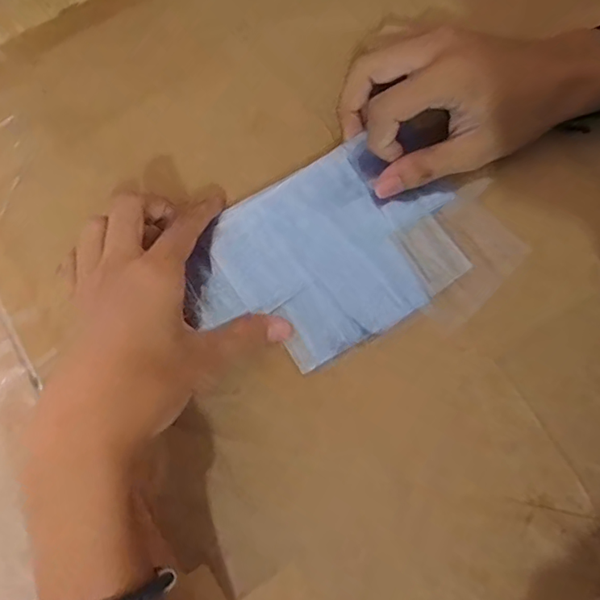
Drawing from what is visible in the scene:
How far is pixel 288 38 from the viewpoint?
33.9 cm

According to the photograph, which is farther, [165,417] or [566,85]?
[566,85]

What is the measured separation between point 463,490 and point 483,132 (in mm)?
203

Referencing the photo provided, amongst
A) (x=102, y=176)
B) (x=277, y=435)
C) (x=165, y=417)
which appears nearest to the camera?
(x=165, y=417)

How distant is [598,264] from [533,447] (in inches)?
4.71

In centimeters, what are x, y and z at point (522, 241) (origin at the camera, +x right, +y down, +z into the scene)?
(13.5, -3.6, 31.1)

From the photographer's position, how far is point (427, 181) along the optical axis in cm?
30.3

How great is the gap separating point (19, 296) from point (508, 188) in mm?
301

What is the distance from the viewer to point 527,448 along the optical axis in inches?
11.47

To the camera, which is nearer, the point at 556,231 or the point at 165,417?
the point at 165,417

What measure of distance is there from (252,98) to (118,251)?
0.14 metres

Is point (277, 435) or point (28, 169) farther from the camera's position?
point (28, 169)

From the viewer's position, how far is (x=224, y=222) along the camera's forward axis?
0.31m

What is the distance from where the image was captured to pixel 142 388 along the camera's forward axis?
22.3 centimetres

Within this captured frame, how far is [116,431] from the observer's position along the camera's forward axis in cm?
21.1

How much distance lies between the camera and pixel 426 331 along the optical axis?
29.7 cm

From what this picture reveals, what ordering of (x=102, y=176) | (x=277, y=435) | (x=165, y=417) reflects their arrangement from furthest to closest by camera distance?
(x=102, y=176)
(x=277, y=435)
(x=165, y=417)

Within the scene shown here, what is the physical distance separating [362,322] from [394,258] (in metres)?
0.04

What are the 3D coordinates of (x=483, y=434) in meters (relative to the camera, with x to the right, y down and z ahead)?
(0.105, 0.077, 0.292)

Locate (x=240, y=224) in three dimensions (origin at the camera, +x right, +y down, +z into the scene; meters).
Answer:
(-0.035, -0.045, 0.307)

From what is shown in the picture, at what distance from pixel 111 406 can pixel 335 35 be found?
278 millimetres

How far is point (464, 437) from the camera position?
0.956 feet

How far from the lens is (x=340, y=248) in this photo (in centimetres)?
30.2
